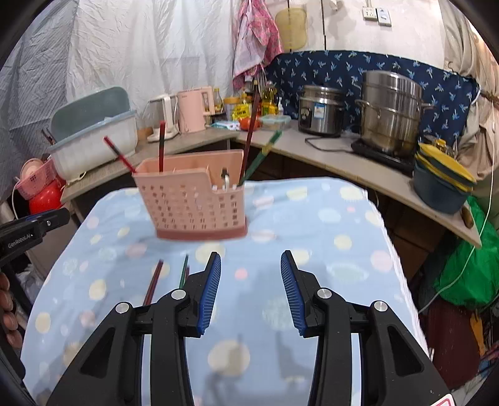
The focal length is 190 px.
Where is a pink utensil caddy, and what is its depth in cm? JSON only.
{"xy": [184, 206], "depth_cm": 31.1}
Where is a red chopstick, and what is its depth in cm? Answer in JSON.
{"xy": [108, 141], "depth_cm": 22.6}
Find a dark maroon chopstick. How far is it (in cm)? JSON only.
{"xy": [162, 154], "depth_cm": 25.7}
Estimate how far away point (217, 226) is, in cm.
34.4
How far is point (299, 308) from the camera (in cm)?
7.3
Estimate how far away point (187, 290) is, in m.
0.082
